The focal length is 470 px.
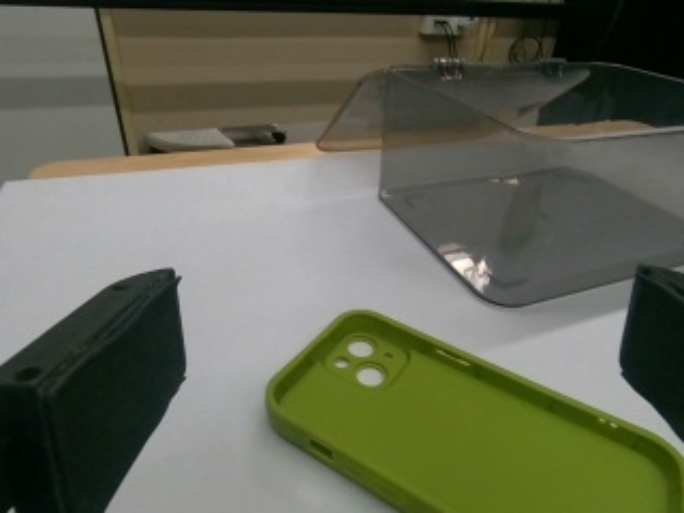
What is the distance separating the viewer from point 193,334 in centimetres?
23.2

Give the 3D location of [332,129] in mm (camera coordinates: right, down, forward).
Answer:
(-9, -119, 434)

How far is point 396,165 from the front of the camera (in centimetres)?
32.9

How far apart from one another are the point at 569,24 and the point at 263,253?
146.6cm

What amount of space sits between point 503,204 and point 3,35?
1323mm

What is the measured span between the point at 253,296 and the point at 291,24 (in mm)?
1266

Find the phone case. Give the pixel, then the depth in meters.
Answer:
(477, 428), 0.188 meters

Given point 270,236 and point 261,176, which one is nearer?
point 270,236

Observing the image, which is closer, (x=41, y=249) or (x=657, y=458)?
(x=657, y=458)

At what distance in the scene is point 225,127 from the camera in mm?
1435

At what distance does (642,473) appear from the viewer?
0.565 feet

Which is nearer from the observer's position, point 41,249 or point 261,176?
point 41,249

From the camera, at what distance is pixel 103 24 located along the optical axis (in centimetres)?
115.9

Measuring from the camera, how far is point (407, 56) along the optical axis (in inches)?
58.65

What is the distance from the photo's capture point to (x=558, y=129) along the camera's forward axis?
42.5 centimetres

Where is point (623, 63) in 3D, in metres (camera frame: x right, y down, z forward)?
(0.836, -0.575, 1.346)

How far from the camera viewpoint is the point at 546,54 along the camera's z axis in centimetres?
165.7

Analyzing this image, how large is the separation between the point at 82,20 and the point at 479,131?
49.32 inches

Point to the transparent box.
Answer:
(584, 182)
